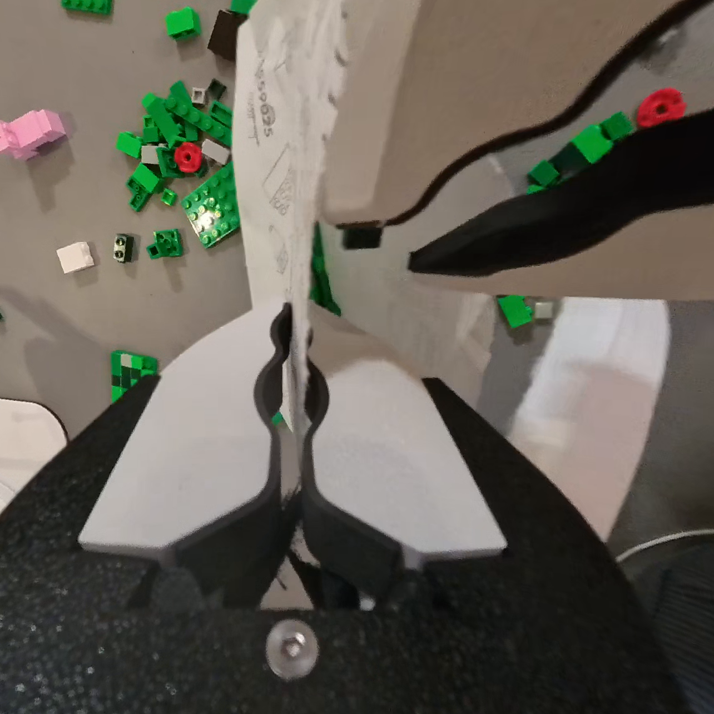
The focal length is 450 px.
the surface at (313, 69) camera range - 10cm
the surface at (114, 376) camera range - 29cm
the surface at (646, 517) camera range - 26cm
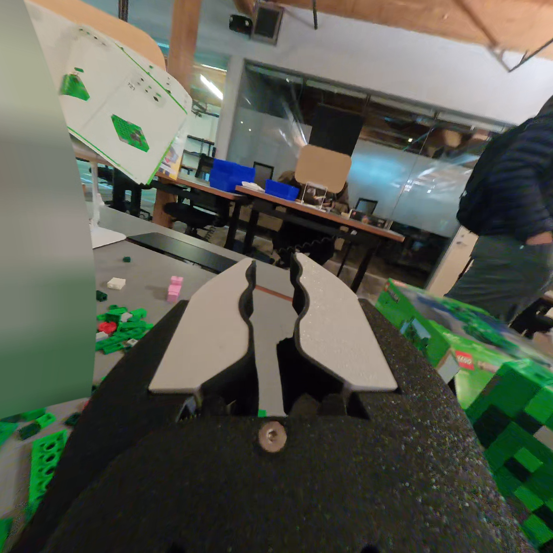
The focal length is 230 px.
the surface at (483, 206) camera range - 98cm
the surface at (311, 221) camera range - 166cm
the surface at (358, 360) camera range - 7cm
